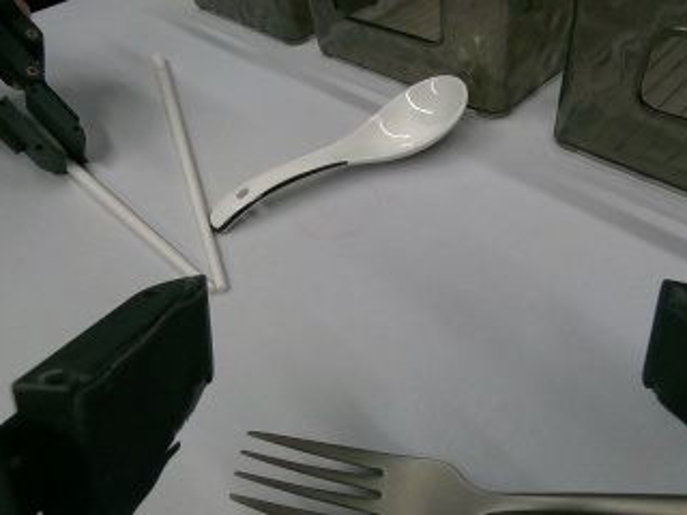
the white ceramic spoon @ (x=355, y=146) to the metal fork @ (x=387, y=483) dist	6.0 in.
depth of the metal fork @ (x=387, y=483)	5.2 in.
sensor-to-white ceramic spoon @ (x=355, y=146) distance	9.0 in.
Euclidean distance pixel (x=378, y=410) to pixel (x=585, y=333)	2.9 in.
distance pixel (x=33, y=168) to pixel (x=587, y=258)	12.1 in.
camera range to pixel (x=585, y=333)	5.9 in.
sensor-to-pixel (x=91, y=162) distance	11.2 in.
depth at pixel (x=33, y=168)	11.5 in.
